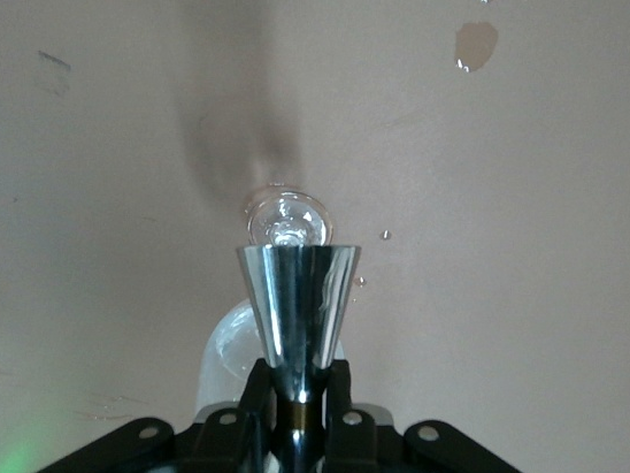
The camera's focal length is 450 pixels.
d(the small steel measuring cup located at (300, 302), pixel (353, 302)): 11.1 inches
farther object (pixel (40, 134) | the small steel measuring cup located at (300, 302)): Pixel (40, 134)
camera-to-pixel (168, 399) distance: 18.9 inches
farther from lens, pixel (353, 302) or pixel (196, 114): Pixel (353, 302)
additional distance pixel (190, 220) beyond pixel (516, 8): 3.5 inches
depth at pixel (590, 27): 10.8 inches
